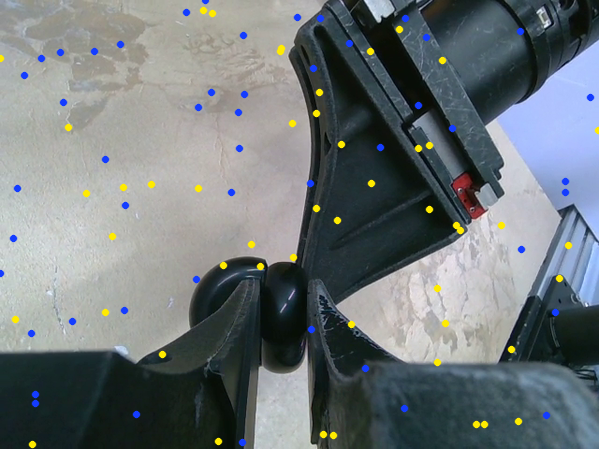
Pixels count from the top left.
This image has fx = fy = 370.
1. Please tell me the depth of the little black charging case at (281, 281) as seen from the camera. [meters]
approximately 0.135 meters
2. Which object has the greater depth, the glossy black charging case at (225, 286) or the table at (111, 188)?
the table
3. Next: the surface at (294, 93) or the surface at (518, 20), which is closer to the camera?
the surface at (518, 20)
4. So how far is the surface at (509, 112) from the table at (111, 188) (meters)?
approximately 0.613 meters
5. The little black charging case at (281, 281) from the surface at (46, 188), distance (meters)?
approximately 0.163 meters
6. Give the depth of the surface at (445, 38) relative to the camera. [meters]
approximately 0.131 meters
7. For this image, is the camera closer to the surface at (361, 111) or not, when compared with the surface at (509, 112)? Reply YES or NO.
YES
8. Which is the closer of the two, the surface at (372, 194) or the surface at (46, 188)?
the surface at (372, 194)
